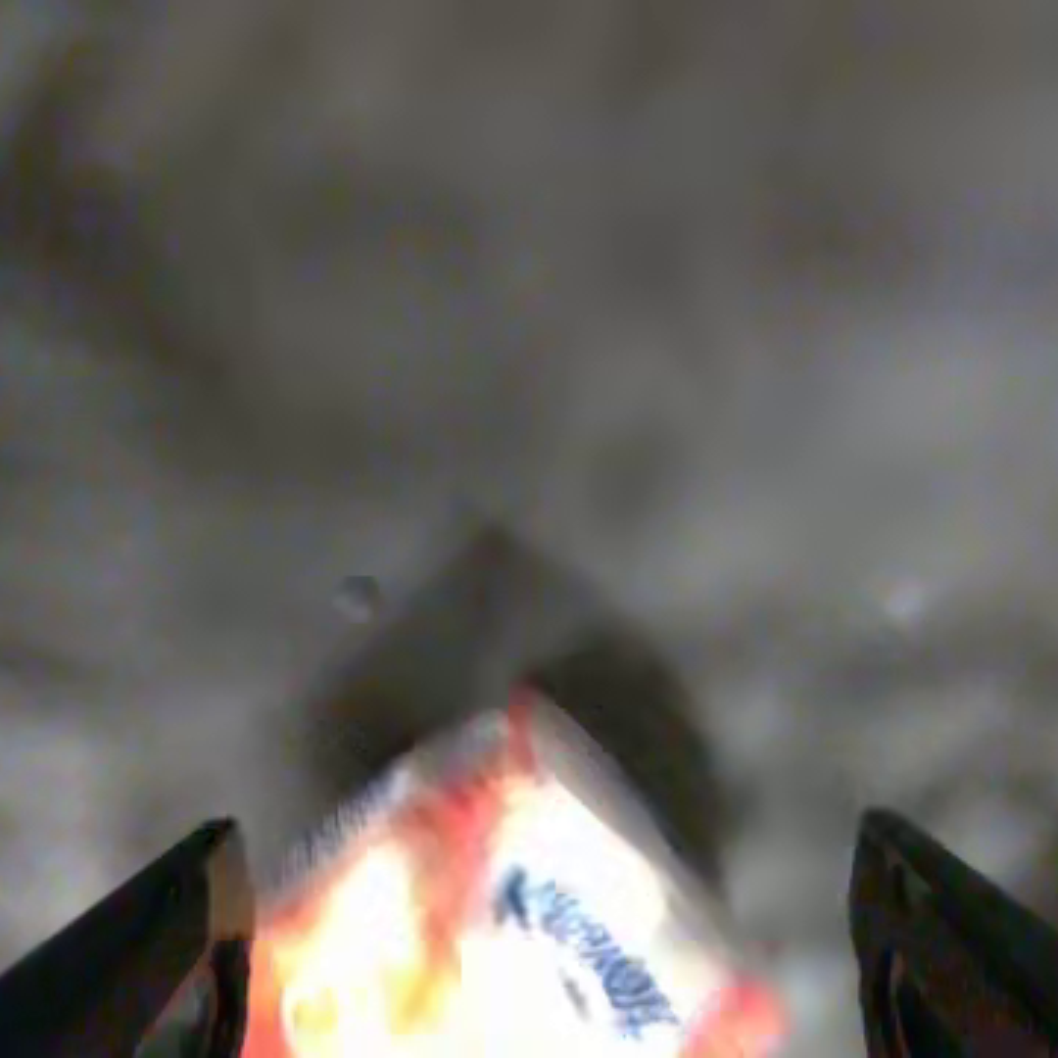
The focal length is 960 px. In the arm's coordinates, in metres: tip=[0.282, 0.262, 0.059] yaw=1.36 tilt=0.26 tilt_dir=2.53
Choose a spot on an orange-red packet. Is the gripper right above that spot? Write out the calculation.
Orange-red packet: pixel (495, 941)
Where the gripper would land: (533, 770)
Offset right in the picture ≈ -0.005 m
Offset up in the picture ≈ -0.019 m
Picture right, in the arm's axes = (cos(yaw), sin(yaw)) = (cos(1.36), sin(1.36)) = (0.209, 0.978)
Picture up, in the arm's axes = (-sin(yaw), cos(yaw)) = (-0.978, 0.209)
Move = offset right * picture right + offset up * picture up = -0.005 * (0.209, 0.978) + (-0.019) * (-0.978, 0.209) = (0.018, -0.009) m
Goal = tip + move = (0.282, 0.262) + (0.018, -0.009) = (0.300, 0.253) m
Distance to move = sqrt(0.018^2 + (-0.009)^2) = 0.02012 m
Lined up (within 0.02 m)? 0.02012 >= 0.02, so no
